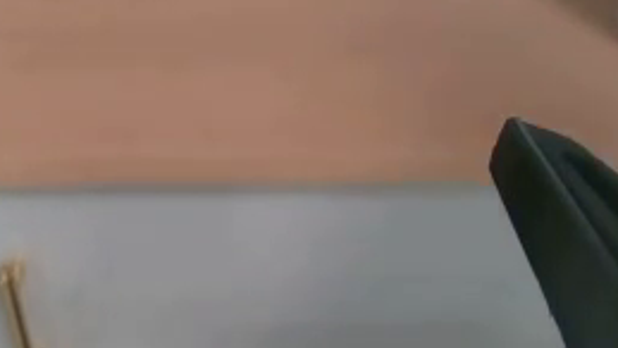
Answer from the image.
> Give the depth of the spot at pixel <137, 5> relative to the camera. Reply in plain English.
Measured from the camera, the spot at pixel <137, 5> is 48.8 centimeters away.
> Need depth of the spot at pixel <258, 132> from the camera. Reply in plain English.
The estimated depth of the spot at pixel <258, 132> from the camera is 40.3 centimeters.
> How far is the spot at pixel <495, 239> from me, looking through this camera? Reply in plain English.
The camera is separated from the spot at pixel <495, 239> by 47.0 centimeters.
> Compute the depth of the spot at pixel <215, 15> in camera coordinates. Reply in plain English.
Along the camera's viewing axis, the spot at pixel <215, 15> is 48.6 centimeters out.
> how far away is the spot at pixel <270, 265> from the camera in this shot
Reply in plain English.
The spot at pixel <270, 265> sits 46.2 centimeters from the camera.
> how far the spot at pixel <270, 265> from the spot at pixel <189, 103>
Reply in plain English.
The segment joining the spot at pixel <270, 265> and the spot at pixel <189, 103> has a length of 11.1 centimeters.
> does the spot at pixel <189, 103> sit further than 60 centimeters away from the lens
No
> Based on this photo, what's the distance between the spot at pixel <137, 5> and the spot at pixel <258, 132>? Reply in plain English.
Between the spot at pixel <137, 5> and the spot at pixel <258, 132>, the distance is 14.7 centimeters.
